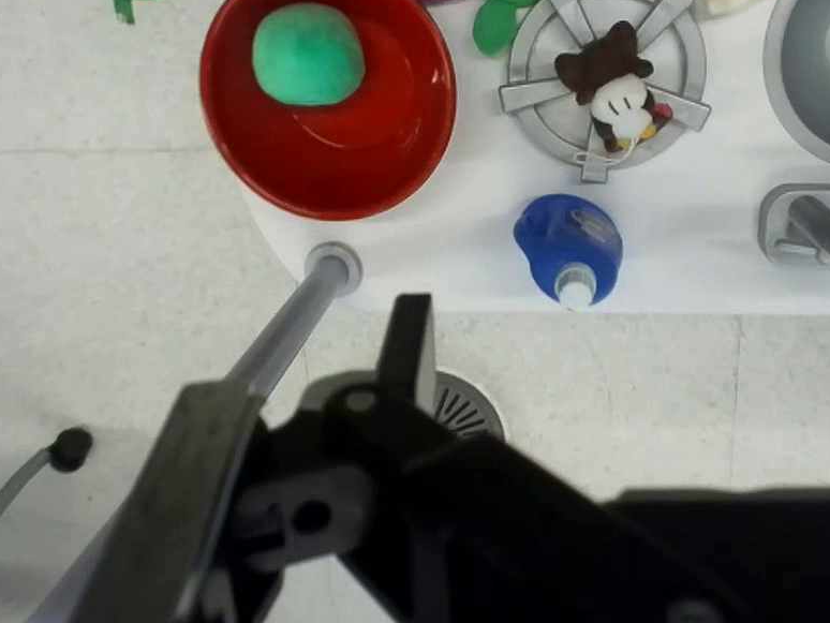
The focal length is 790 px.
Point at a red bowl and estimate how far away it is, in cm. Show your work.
Position in the image: (401, 141)
Edge pixels: (199, 88), (455, 88)
Apparent size = 455 − 199 = 256 px
Actual size ≈ 16.4 cm
Distance = focal length × actual size / apparent size = 790 × 16.4 / 256 = 50.6 cm
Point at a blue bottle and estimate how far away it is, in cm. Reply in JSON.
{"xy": [568, 239], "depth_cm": 49.9}
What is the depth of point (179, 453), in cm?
10.2
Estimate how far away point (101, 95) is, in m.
1.072
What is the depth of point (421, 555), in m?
0.096
